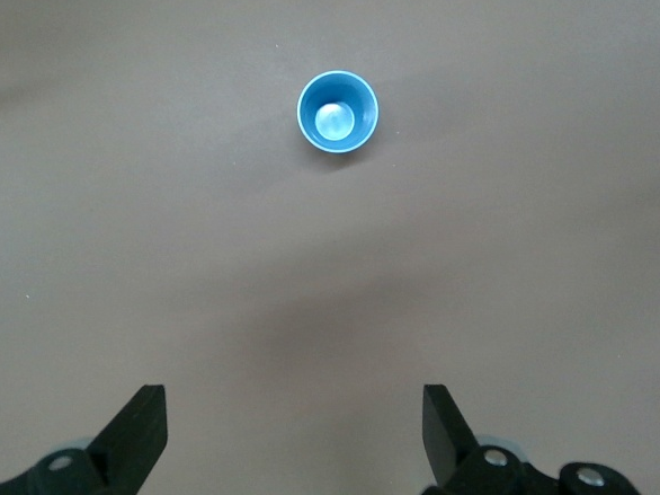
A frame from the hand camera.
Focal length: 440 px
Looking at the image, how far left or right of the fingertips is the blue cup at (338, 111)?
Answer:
Roughly 2.8 centimetres right.
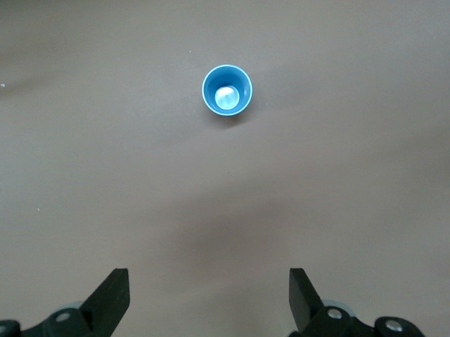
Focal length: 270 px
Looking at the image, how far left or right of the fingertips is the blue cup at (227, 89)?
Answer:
Roughly 1.0 centimetres right.
